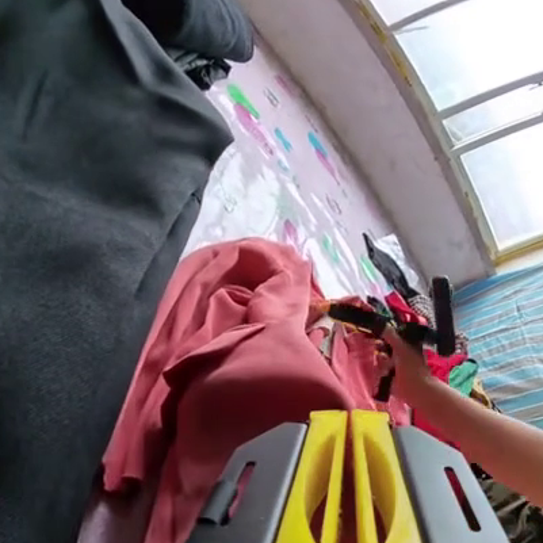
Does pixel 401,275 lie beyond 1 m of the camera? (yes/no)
yes

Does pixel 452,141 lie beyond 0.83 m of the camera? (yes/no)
yes

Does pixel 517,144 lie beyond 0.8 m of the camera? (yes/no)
yes

